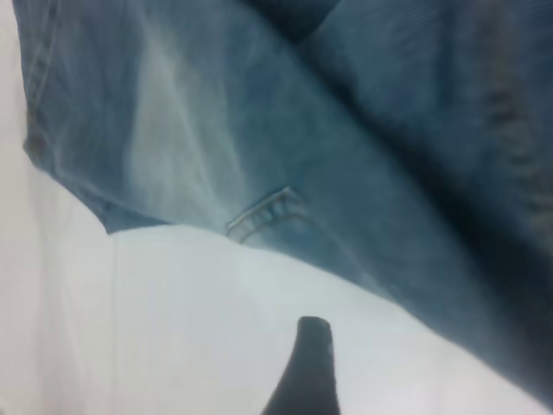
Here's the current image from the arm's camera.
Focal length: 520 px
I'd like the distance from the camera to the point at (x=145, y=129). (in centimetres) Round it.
30 cm

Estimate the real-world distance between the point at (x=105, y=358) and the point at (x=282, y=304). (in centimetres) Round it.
24 cm

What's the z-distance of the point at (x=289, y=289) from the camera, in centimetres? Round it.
30 cm

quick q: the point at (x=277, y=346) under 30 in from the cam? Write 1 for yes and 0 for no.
1

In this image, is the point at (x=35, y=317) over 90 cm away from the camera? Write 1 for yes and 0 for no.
0

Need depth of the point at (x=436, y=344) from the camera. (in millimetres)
236 mm

